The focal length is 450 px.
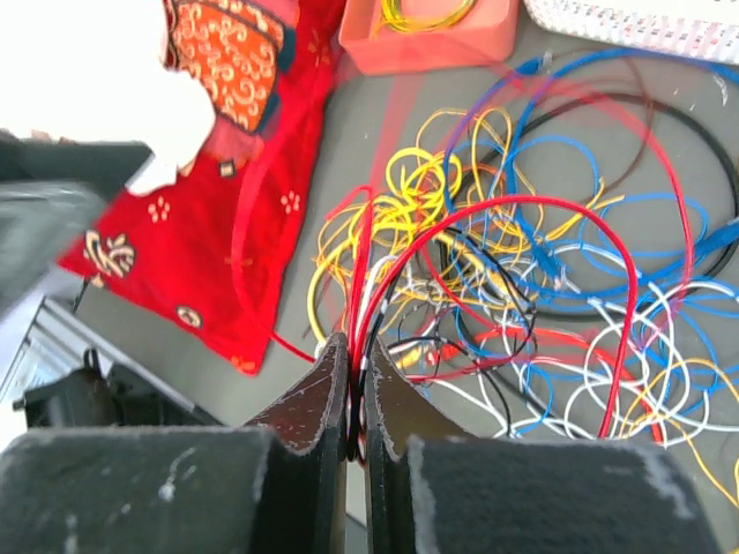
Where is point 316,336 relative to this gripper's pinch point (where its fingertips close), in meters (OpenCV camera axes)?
(-0.054, 0.041, 0.350)

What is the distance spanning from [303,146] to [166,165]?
0.488 feet

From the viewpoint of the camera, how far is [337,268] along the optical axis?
50.5 centimetres

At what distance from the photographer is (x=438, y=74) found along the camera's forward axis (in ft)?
1.670

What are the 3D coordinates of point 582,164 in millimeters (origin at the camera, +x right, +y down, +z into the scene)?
(202, -110, 427)

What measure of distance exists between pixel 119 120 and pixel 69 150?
0.221m

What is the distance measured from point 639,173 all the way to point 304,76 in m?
0.359

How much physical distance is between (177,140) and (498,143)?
0.329 m

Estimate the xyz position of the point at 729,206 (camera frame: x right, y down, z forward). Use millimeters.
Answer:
(299, -62, 372)

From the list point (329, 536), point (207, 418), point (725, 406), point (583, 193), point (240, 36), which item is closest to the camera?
point (329, 536)

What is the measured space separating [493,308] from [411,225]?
116mm

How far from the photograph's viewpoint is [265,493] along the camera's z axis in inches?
1.22

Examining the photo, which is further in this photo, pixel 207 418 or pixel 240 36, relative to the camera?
pixel 207 418

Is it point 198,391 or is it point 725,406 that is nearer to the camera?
point 725,406

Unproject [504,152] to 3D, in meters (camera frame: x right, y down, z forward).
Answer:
(0.135, -0.128, 0.451)

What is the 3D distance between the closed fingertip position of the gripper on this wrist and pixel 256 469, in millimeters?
118

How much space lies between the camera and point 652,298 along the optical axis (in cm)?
37.4

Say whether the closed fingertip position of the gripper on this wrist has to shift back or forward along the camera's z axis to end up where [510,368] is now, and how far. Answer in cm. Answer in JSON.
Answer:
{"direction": "forward", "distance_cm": 25.9}

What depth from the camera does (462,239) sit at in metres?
0.439

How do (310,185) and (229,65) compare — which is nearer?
(229,65)

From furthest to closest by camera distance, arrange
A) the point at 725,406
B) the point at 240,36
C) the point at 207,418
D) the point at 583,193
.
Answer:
the point at 207,418 > the point at 240,36 > the point at 583,193 > the point at 725,406

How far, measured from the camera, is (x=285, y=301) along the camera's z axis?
527 millimetres

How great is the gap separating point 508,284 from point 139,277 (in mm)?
393

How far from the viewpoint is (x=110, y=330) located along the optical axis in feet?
2.092

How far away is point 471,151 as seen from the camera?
46.9 centimetres

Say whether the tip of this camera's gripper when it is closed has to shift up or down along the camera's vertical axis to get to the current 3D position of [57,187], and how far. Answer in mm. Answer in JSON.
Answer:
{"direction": "up", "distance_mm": 57}

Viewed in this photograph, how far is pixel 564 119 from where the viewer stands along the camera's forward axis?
17.40 inches
